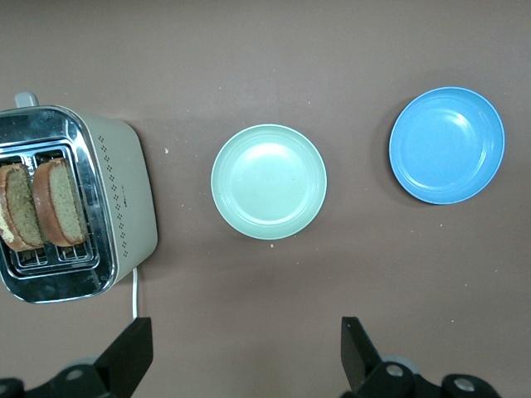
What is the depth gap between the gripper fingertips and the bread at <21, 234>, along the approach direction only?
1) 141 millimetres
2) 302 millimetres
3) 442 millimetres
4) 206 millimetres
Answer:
4)
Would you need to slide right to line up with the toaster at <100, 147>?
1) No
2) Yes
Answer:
1)
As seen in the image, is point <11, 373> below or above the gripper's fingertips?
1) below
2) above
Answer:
1)
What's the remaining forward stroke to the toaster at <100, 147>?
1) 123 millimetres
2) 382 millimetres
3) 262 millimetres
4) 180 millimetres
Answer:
3)
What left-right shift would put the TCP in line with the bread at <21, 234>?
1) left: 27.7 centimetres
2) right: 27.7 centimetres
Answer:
1)
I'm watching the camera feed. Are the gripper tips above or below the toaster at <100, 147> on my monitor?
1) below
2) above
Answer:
1)
